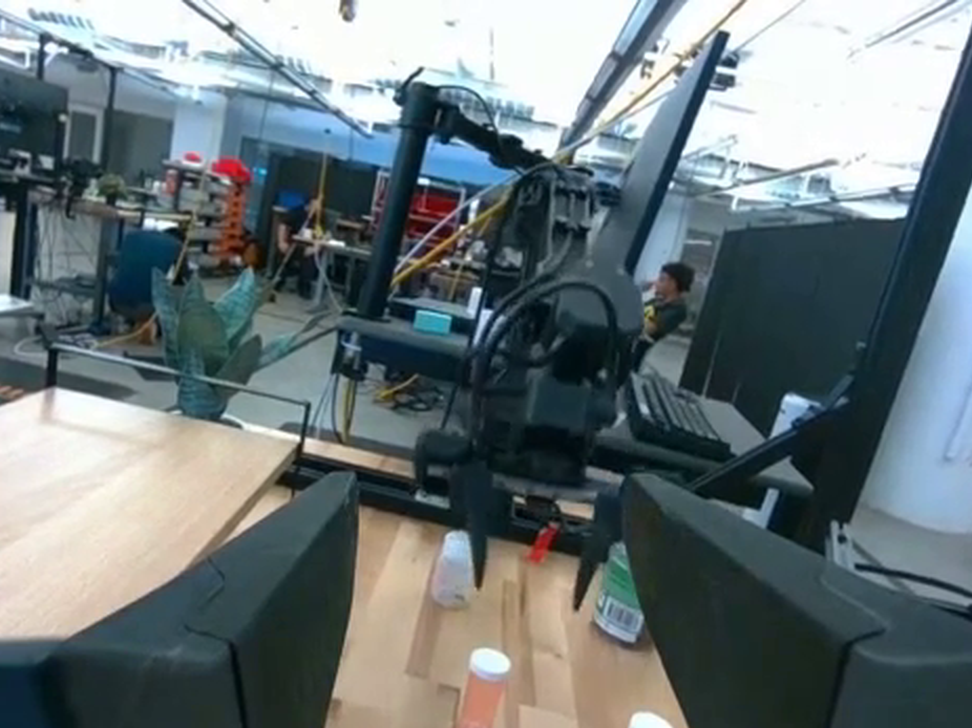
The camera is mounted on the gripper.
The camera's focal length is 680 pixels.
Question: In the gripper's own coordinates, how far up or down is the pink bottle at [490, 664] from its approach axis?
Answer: down by 10.6 in

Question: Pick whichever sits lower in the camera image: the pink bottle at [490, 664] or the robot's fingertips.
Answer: the pink bottle at [490, 664]

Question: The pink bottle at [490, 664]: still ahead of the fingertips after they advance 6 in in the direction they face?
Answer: yes

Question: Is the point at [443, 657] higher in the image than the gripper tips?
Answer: no

